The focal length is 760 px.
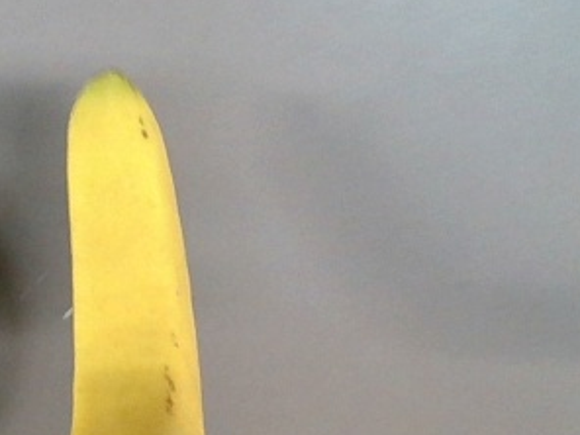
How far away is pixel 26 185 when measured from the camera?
399 mm

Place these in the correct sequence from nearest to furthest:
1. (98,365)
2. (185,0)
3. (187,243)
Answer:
(98,365), (185,0), (187,243)

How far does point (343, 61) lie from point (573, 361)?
0.694ft

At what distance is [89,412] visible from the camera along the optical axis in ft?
0.529

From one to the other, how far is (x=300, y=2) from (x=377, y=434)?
0.245 meters

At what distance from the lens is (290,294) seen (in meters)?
0.425

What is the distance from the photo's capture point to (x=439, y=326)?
43.5 cm

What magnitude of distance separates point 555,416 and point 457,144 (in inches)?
6.75

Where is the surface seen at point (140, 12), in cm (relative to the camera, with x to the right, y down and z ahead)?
(-7.6, -10.3, 38.3)

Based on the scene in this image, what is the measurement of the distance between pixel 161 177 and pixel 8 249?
9.65 inches

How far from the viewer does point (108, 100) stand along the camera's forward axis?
19.7 centimetres

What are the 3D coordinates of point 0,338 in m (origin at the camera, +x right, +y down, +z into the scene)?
(-0.167, 0.070, 0.419)

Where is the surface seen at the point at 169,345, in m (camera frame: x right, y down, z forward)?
(-0.028, 0.030, 0.173)

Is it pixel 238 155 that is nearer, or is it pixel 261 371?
pixel 238 155

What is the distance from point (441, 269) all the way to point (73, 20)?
0.235m

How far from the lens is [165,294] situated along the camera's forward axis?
179mm

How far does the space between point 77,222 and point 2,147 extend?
9.21 inches

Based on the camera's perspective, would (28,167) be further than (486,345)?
No

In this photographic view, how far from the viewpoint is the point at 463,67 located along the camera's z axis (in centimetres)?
40.1

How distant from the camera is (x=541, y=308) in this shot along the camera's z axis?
43.6 cm

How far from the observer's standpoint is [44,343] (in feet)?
1.381

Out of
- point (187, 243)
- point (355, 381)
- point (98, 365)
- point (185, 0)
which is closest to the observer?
point (98, 365)

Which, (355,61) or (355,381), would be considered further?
(355,381)
